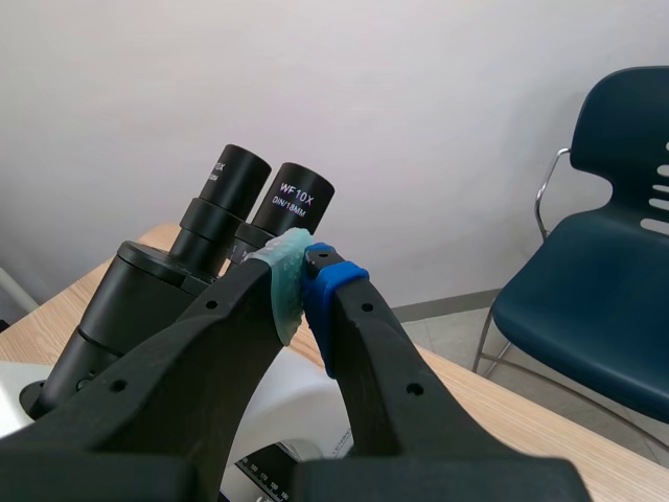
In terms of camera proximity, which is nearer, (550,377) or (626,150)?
(626,150)

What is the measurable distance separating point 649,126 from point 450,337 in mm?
853

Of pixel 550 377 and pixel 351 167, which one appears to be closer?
pixel 351 167

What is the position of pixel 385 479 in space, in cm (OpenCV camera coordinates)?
(0.5, 2.4, 4.2)

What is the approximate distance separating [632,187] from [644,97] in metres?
0.219

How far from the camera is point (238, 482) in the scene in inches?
10.55

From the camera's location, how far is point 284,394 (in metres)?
0.225

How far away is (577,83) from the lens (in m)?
0.938

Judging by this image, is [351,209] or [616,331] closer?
[616,331]

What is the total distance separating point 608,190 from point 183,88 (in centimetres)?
108.5

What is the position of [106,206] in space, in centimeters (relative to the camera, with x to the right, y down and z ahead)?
(-65.2, -11.8, 112.7)

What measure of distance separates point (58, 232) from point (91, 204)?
16.9 cm

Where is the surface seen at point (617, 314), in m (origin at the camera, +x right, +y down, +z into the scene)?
(0.567, 0.134, 0.828)

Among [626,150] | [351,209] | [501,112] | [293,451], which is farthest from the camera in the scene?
[351,209]

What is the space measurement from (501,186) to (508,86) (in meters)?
0.280

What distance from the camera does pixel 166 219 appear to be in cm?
116.1

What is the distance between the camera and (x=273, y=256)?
0.365 feet

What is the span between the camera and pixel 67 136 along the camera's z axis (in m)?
0.985

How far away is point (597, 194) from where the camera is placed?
3.476 feet

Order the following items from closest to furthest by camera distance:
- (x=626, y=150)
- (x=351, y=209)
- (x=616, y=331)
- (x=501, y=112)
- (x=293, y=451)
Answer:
(x=293, y=451) → (x=616, y=331) → (x=626, y=150) → (x=501, y=112) → (x=351, y=209)

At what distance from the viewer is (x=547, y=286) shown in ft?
3.018

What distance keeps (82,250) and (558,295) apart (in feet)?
4.317

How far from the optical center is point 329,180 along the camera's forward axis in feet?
3.578
